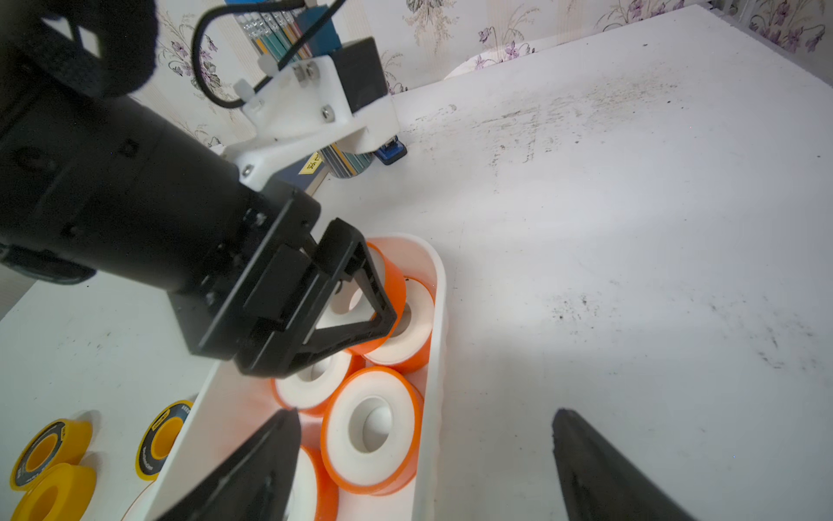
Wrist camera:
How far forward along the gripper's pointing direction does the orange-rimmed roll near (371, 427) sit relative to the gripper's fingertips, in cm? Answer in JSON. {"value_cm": 7.4}
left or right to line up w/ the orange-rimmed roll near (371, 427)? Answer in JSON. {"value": "left"}
